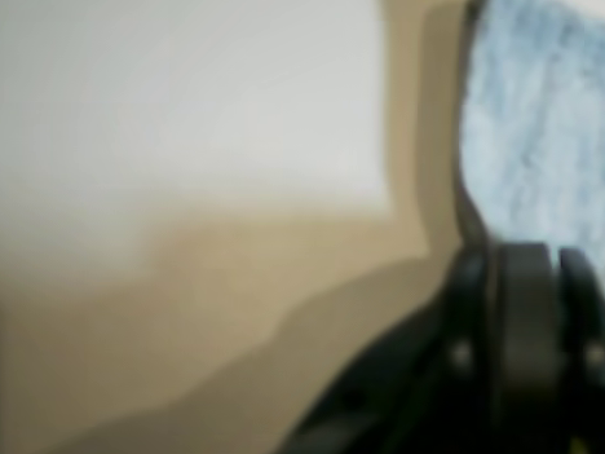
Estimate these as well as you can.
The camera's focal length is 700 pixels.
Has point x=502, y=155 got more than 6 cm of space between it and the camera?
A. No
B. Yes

B.

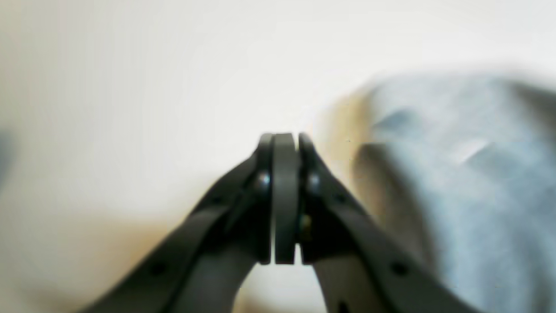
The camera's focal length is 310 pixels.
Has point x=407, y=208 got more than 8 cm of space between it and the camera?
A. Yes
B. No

A.

